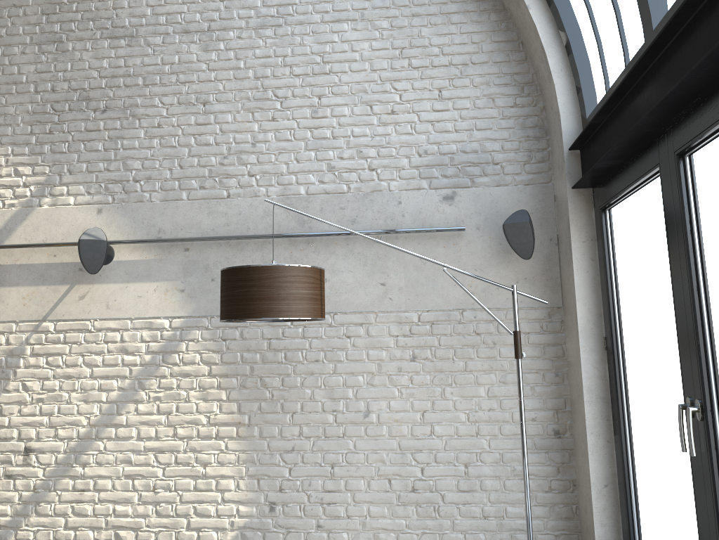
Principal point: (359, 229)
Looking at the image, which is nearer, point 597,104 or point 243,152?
point 597,104

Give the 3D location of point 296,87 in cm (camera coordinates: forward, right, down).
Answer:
(429, -43, -98)

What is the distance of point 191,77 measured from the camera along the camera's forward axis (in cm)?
438

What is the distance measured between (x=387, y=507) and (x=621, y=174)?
2.37m

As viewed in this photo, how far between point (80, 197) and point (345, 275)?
1.95 metres

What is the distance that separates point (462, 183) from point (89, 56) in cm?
283

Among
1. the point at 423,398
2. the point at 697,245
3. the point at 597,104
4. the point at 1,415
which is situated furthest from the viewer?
the point at 1,415

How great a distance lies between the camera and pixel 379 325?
3971mm

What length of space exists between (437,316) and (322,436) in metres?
1.04

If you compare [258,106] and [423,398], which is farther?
[258,106]

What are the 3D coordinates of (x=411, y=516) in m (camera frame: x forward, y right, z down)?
(3.76, 0.31, 1.73)

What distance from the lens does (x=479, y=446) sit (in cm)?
378

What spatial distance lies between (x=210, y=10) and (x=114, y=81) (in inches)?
33.5

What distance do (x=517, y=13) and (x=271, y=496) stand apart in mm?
3465

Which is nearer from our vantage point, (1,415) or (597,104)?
(597,104)

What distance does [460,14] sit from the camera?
168 inches

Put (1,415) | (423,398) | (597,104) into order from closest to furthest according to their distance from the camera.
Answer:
(597,104) < (423,398) < (1,415)

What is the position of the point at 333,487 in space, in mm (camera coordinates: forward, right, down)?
(3829, -158, 1588)

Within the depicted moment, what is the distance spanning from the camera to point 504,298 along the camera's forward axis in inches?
154

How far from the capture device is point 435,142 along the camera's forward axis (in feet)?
13.5

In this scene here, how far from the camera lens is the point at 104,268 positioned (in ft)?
13.8

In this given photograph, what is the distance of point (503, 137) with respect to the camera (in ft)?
13.4

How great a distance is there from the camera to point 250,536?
12.6 feet
